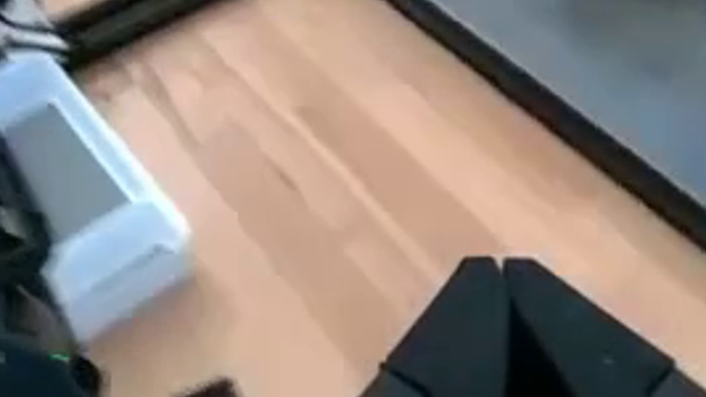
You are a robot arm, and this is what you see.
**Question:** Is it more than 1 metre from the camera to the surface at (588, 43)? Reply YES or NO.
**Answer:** YES

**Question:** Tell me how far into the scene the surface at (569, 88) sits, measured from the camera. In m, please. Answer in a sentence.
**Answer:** It's 1.88 metres away.

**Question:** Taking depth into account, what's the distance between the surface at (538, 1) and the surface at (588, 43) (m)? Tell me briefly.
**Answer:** Estimated: 0.20 metres.

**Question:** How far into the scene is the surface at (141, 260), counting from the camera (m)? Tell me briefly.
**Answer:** 0.66 metres from the camera.

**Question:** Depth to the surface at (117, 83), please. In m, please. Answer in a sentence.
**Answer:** The surface at (117, 83) sits about 0.85 metres away.

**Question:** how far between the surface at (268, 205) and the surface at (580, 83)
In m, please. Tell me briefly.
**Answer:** Best guess: 1.34 metres.

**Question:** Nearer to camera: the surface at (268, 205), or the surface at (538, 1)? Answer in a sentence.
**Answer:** That would be the surface at (268, 205).

